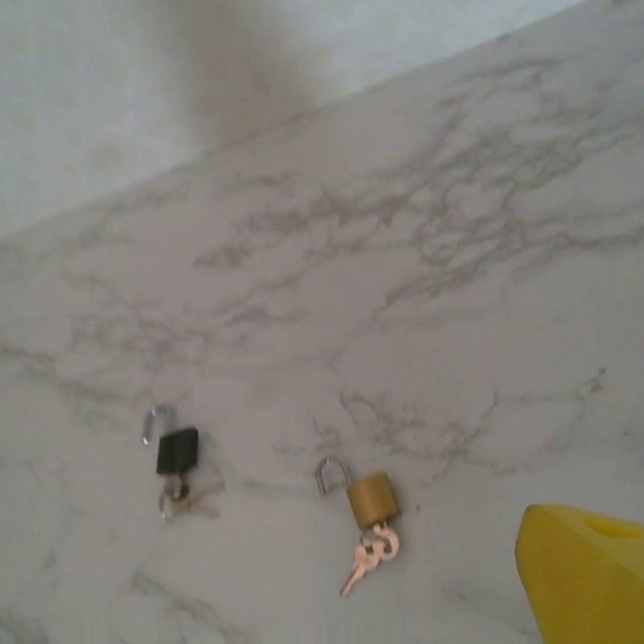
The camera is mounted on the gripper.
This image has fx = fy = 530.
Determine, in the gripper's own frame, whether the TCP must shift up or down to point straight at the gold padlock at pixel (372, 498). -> Move the gripper down.
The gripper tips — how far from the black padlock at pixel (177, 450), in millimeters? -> The gap is 286 millimeters.
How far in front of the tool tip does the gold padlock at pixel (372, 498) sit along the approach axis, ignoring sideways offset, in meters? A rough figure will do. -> That'd be 0.15 meters.
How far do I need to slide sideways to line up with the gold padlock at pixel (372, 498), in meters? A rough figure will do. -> 0.06 meters right, approximately.
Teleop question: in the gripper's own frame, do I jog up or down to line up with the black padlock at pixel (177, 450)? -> Move the gripper down.
